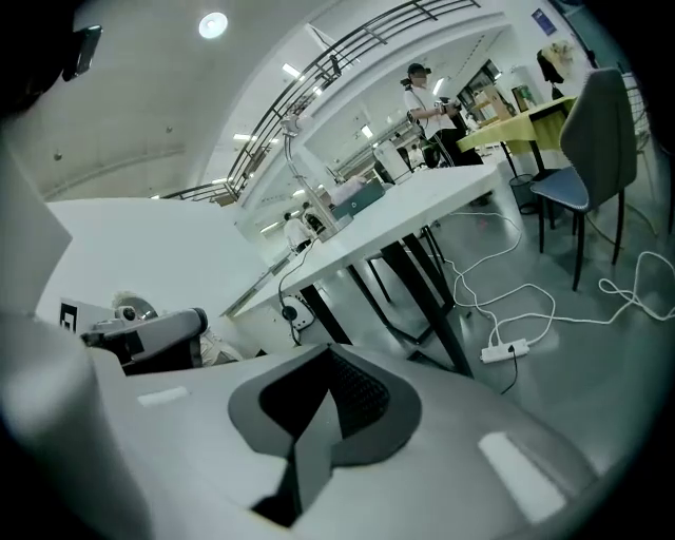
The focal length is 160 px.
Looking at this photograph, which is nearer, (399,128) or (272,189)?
(399,128)

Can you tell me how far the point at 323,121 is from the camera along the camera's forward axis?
236.0 cm

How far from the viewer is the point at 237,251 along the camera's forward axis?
6.691 ft

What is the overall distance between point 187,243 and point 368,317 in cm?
218.7

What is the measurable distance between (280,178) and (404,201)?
435.9 centimetres

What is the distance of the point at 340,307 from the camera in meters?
1.699

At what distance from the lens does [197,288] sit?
1.467 meters

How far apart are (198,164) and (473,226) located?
7.235m

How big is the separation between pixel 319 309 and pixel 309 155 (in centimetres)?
333.1

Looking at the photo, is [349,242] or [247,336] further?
[247,336]

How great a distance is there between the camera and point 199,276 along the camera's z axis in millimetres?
1529

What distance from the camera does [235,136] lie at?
13.962ft

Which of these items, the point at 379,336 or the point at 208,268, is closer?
the point at 379,336

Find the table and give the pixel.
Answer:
(422, 195)

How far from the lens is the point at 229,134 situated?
157.19 inches

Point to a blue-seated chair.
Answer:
(585, 159)

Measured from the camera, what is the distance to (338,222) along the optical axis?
0.509 meters

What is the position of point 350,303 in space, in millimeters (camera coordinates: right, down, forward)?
(179, 371, 1639)

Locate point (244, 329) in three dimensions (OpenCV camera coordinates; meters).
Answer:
(-0.911, 0.632, 1.450)
